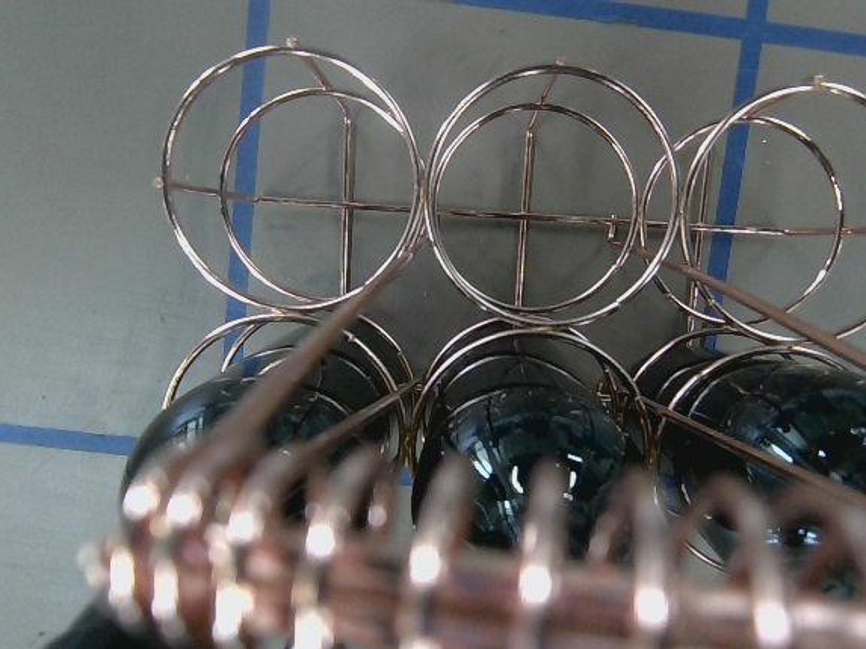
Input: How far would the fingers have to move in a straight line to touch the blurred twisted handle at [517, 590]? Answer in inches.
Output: about 2.6 inches
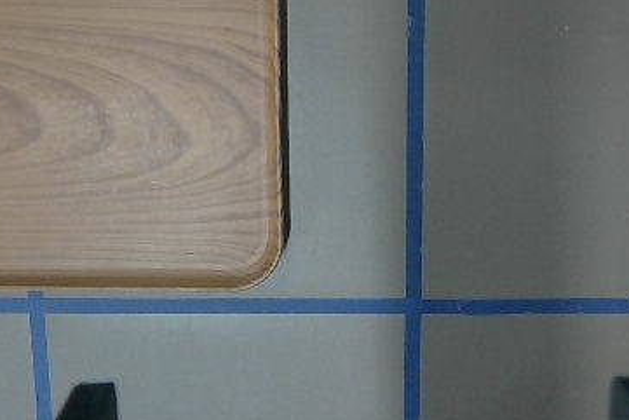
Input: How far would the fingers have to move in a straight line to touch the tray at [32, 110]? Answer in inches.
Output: about 15.3 inches
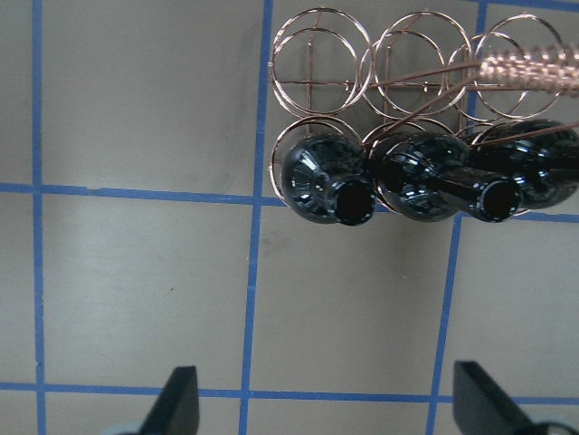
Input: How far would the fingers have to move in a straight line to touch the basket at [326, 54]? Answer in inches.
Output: about 15.2 inches
